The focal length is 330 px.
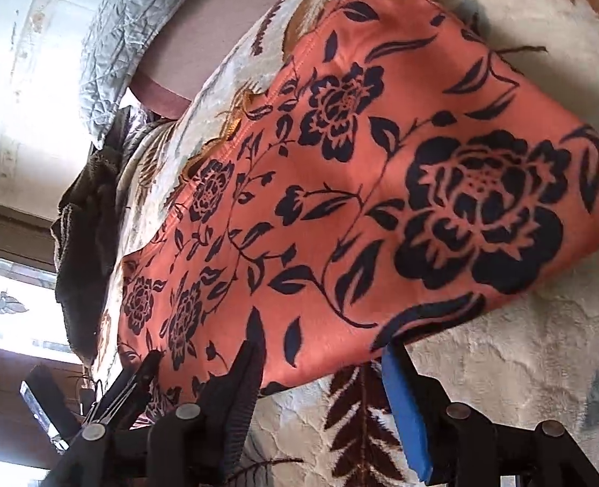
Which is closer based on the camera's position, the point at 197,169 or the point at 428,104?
the point at 428,104

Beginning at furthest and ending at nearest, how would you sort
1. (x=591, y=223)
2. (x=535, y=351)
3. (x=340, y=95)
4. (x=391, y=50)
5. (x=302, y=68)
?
(x=302, y=68)
(x=340, y=95)
(x=391, y=50)
(x=535, y=351)
(x=591, y=223)

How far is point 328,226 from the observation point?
16.7 cm

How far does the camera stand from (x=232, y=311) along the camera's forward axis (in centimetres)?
19.2

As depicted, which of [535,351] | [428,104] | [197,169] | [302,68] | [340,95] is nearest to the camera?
[535,351]

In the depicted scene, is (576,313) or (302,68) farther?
(302,68)

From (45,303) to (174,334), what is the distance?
1.153 m

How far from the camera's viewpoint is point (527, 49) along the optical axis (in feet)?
0.392

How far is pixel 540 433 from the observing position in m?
0.055

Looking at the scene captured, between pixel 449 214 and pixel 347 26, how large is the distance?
0.164m

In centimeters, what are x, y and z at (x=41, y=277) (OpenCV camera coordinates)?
(-103.9, 11.9, 101.3)

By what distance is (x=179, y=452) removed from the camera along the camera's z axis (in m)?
0.059

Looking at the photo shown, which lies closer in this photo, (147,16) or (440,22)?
(440,22)

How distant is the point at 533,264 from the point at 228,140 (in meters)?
0.284

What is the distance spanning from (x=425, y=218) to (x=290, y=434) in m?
0.147

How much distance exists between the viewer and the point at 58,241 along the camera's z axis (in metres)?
0.693

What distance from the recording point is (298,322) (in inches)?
5.83

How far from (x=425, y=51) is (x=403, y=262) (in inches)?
4.87

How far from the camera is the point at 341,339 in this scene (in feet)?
0.427

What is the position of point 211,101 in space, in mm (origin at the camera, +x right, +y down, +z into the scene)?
(-141, -225, 475)

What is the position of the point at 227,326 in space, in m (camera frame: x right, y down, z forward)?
(-0.044, 0.050, 0.192)

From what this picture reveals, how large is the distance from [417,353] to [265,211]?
12.8cm

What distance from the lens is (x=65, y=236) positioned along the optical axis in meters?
0.685
